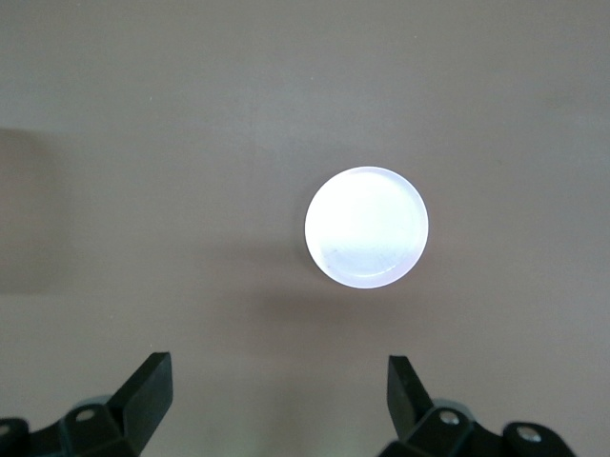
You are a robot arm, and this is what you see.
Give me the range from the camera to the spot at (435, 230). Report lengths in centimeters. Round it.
57
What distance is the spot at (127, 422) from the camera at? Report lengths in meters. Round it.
0.11
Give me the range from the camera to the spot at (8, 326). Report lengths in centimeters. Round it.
60
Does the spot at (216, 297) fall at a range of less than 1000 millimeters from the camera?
yes
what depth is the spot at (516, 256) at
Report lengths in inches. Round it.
23
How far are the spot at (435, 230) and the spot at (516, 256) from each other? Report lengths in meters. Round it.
0.14
